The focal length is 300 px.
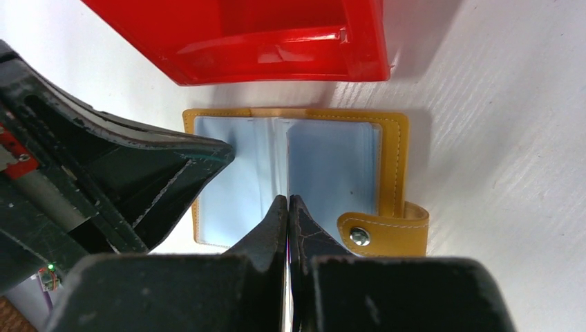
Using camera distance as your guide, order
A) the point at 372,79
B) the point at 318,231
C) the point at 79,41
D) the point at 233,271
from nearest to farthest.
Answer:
the point at 233,271, the point at 318,231, the point at 372,79, the point at 79,41

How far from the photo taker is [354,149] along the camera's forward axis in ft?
0.51

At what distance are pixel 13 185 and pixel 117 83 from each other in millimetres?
188

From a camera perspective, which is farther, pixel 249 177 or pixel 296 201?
pixel 249 177

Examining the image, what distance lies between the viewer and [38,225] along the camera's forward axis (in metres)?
0.10

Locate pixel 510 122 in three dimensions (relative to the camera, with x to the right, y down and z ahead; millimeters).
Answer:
(95, -20, 129)

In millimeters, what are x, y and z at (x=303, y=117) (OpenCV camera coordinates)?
(7, -29, 174)

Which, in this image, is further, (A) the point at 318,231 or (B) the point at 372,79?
(B) the point at 372,79

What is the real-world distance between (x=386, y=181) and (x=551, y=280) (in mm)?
86

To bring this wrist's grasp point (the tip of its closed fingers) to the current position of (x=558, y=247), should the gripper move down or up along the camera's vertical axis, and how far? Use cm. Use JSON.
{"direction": "down", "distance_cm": 1.9}

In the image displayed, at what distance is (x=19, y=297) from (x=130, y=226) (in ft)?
1.86

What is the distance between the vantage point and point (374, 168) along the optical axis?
15.3 centimetres

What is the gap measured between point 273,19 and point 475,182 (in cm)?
13.5

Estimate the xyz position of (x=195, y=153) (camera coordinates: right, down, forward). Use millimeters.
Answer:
(-54, -8, 169)

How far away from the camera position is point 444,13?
129mm

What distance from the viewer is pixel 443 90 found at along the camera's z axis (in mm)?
137

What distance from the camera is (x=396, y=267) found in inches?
1.29

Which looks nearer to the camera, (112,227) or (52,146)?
(52,146)

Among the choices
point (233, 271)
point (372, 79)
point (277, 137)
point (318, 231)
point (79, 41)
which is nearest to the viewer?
point (233, 271)

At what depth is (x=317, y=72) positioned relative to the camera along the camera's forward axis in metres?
0.13

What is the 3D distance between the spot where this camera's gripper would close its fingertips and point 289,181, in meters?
0.03

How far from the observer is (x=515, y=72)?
0.12 metres

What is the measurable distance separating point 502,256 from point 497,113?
70mm

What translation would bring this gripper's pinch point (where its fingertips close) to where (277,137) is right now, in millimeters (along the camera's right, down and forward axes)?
(-7, -34, 33)

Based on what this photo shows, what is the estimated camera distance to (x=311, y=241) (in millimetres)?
86

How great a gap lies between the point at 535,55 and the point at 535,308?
0.384ft

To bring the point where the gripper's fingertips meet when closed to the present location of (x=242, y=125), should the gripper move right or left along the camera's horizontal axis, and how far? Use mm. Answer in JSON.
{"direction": "left", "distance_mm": 30}
